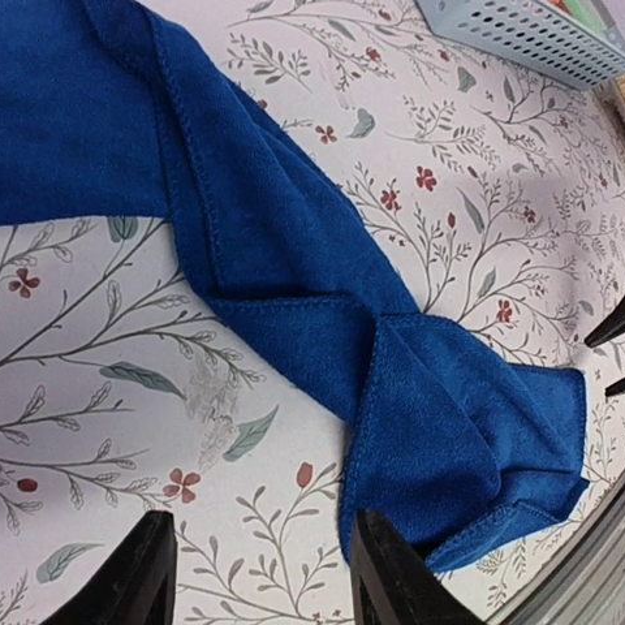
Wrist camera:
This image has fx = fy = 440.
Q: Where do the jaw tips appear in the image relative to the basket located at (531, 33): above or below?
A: Below
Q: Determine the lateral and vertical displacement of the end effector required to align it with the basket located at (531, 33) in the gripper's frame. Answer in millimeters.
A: 220 millimeters right, 174 millimeters up
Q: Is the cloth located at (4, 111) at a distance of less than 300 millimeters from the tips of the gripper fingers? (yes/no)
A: Yes
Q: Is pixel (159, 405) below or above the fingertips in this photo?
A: Above
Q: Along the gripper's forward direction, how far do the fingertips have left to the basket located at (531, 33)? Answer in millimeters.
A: About 280 millimeters
